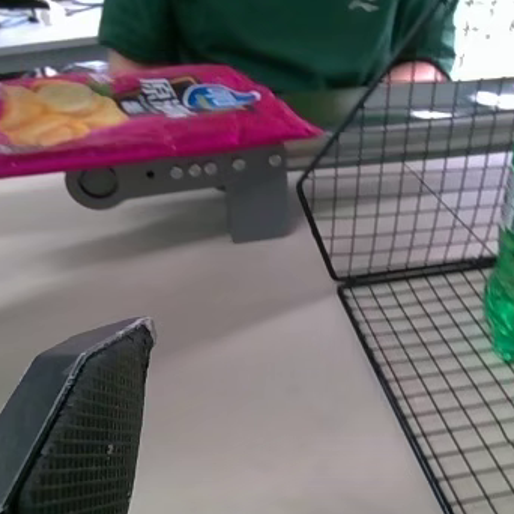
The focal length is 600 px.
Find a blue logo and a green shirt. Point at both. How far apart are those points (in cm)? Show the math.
Blue logo: pixel (212, 98), depth ≈ 40.8 cm
Green shirt: pixel (302, 20), depth ≈ 84.3 cm
Gap across the image ≈ 27.5 cm
Depth gap = 84.3 − 40.8 = 43.5 cm
Straight-line distance = √(gap across the image² + depth gap²) = √(27.5² + 43.5²) = 51.5 cm
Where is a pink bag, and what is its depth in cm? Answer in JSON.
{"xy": [65, 123], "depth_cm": 36.0}
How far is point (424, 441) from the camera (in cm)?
26.4
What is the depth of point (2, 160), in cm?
31.0
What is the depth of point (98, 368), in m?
0.08
